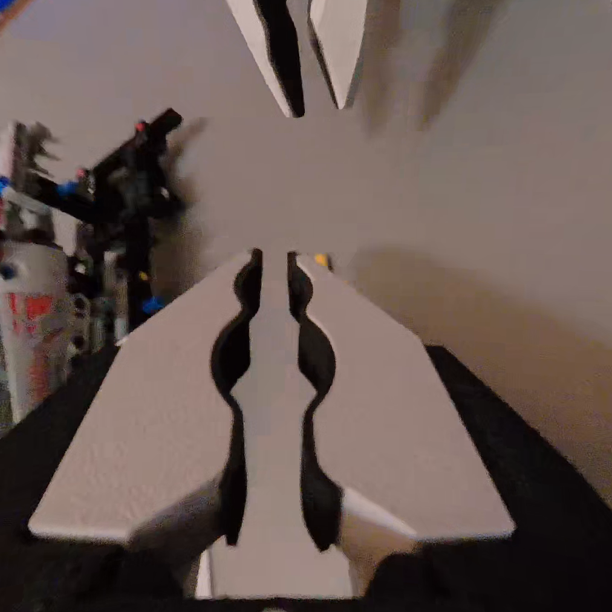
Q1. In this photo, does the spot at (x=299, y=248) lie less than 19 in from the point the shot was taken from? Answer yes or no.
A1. Yes

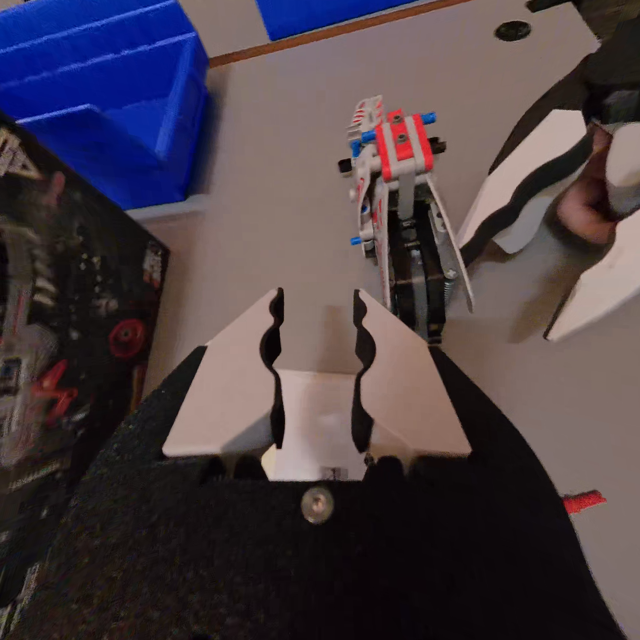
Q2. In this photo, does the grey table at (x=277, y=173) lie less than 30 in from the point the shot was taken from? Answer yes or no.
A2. Yes

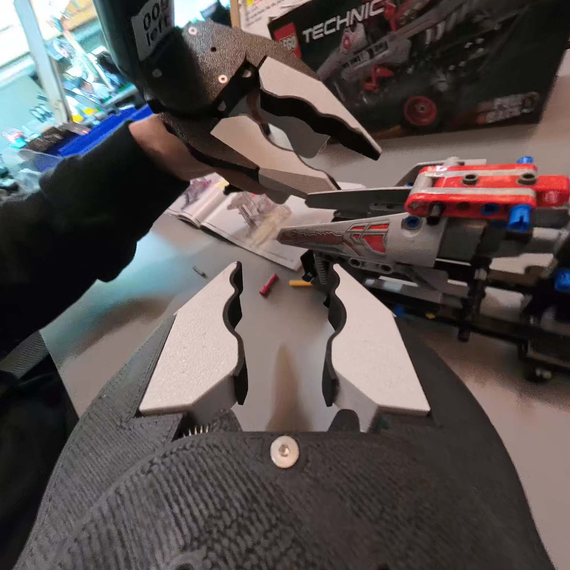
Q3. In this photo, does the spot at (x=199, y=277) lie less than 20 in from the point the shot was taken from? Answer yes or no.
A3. Yes

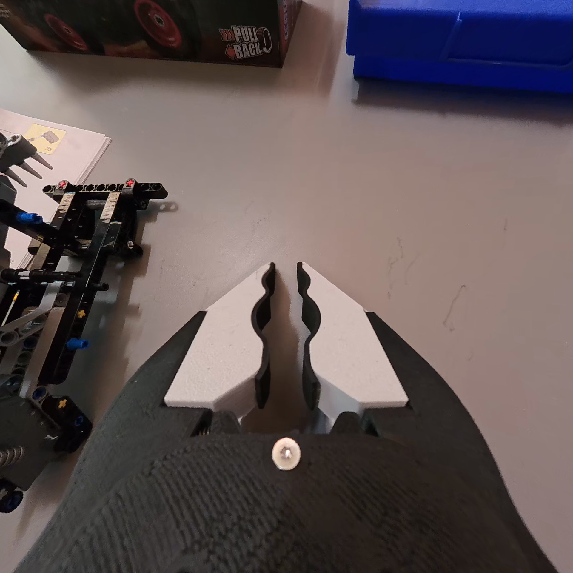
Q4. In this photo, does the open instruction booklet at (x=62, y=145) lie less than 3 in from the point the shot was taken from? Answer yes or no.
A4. No

